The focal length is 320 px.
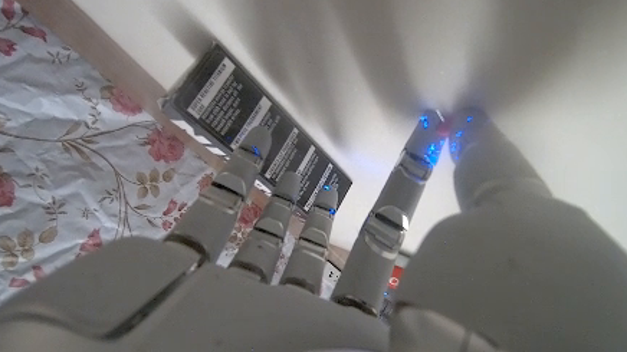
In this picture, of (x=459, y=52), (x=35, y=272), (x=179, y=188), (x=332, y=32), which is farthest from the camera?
(x=179, y=188)

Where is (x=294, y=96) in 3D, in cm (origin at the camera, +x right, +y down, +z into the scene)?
(-1.1, -4.3, 19.7)

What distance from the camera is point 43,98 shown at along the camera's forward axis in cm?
45.6

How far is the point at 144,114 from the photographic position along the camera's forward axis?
0.542m

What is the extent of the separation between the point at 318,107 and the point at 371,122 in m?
0.035

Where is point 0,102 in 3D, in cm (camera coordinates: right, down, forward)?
(-38.7, -8.1, 43.1)

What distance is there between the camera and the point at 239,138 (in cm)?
20.0

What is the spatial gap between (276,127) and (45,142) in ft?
1.386

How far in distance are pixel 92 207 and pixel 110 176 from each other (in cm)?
5.0

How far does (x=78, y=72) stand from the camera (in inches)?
18.84

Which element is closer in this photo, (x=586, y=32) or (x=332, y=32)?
(x=586, y=32)

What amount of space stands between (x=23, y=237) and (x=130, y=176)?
150 mm

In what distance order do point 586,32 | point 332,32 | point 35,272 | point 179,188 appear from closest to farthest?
point 586,32 → point 332,32 → point 35,272 → point 179,188

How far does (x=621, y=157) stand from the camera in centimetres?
10.4

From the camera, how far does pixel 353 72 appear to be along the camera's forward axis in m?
0.151

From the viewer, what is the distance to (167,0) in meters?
0.189

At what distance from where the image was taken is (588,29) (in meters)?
0.084

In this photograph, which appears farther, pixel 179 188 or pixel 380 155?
pixel 179 188

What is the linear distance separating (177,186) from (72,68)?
20.8 cm

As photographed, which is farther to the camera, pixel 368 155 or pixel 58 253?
pixel 58 253

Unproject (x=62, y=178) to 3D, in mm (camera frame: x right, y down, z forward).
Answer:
(-353, 6, 474)

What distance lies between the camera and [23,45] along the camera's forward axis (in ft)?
1.438

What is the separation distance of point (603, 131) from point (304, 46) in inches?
4.69
